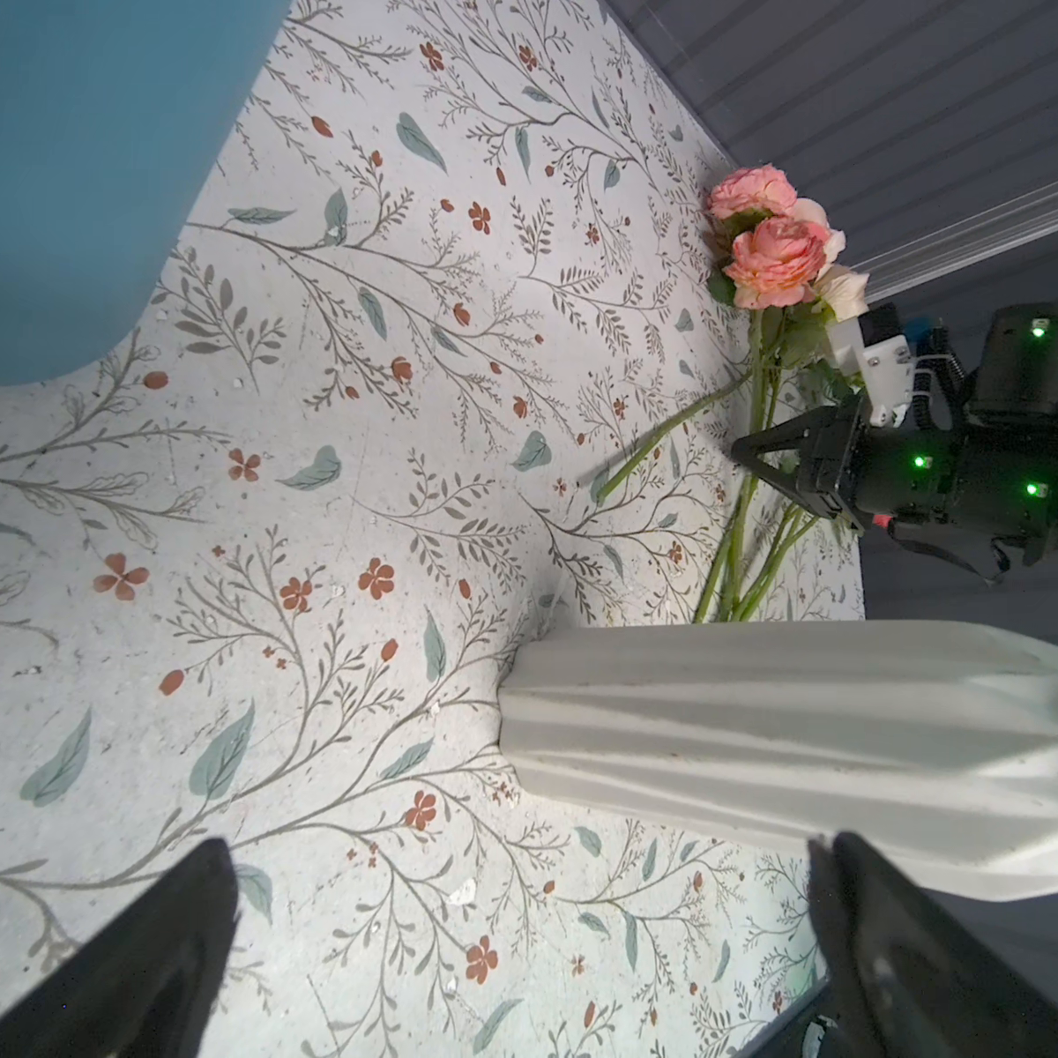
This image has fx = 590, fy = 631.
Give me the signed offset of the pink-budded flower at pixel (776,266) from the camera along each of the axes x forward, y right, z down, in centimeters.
[50.5, 21.2, -21.0]

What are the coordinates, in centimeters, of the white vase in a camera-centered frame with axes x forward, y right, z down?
[15.5, 13.2, 5.8]

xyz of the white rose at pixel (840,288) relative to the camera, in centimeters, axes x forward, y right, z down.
[61.7, 32.6, -23.5]

